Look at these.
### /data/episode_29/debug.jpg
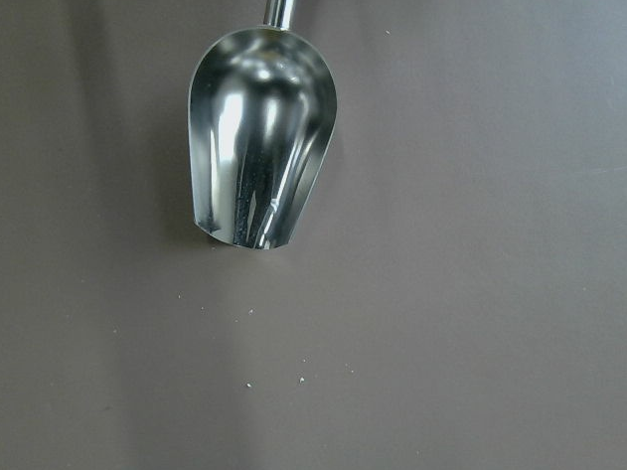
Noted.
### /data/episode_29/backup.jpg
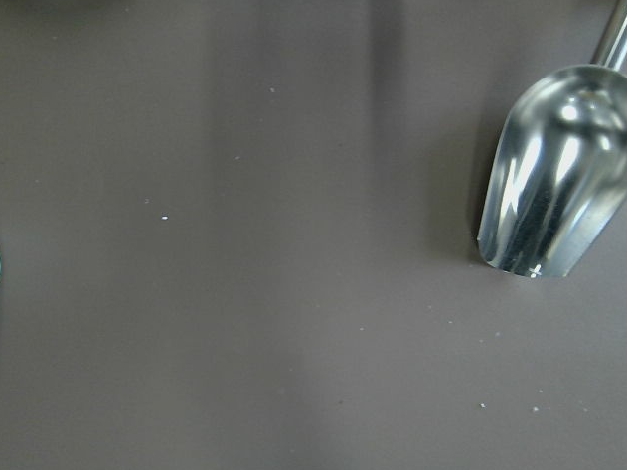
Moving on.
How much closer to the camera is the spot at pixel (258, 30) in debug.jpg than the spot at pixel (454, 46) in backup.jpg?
5.4 centimetres
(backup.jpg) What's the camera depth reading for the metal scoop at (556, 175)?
31.7 centimetres
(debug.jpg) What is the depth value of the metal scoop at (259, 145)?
31.2 centimetres
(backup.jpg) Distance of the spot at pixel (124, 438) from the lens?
34.8 centimetres
